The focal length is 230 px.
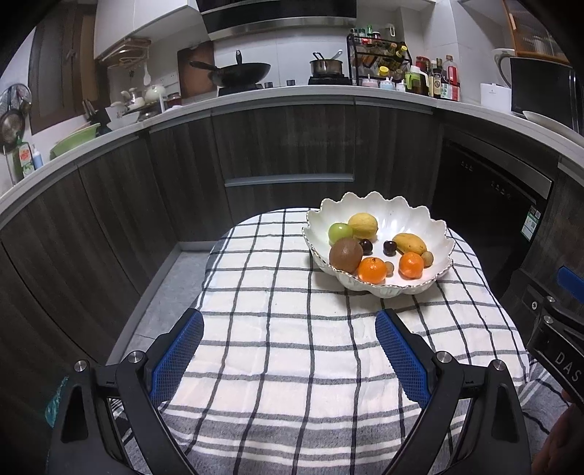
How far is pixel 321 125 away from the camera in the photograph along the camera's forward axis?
801 millimetres

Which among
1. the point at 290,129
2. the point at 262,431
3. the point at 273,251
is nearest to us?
the point at 262,431

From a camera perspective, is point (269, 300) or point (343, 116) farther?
point (343, 116)

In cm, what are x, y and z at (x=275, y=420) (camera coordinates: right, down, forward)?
(-1.7, 19.6, 20.3)

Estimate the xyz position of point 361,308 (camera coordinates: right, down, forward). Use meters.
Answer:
(0.112, 0.093, 0.329)

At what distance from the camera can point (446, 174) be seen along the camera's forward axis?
0.747 m

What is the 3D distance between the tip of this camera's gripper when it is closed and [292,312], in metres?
0.213

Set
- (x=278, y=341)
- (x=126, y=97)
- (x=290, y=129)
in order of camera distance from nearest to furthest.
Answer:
(x=278, y=341) < (x=290, y=129) < (x=126, y=97)

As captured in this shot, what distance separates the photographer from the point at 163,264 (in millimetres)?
1081

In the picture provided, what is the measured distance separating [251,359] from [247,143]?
0.852m

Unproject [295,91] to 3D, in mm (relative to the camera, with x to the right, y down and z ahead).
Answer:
(21, -595, 701)

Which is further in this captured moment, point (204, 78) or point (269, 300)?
point (204, 78)

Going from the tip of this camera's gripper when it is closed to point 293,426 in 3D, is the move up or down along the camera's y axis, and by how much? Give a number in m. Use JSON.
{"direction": "down", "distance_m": 0.164}

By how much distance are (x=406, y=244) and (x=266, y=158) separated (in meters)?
0.721

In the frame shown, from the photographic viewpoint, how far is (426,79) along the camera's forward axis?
2.476 ft

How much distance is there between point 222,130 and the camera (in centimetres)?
83.4

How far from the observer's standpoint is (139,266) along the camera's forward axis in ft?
2.924

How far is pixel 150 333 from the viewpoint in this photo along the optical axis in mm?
823

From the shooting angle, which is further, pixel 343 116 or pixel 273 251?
pixel 343 116

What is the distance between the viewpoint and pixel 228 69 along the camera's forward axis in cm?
77.0

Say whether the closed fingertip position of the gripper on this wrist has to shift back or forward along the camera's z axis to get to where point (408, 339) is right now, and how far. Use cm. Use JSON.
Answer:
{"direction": "back", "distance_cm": 5.1}

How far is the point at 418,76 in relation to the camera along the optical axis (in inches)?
28.64

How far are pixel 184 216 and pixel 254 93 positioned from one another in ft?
2.405

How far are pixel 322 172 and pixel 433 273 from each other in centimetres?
71.7

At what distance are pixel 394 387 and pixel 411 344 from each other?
21.1 cm

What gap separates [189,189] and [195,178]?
73 mm

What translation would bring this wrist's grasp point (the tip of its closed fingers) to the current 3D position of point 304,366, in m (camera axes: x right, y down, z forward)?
(0.020, 0.116, 0.131)
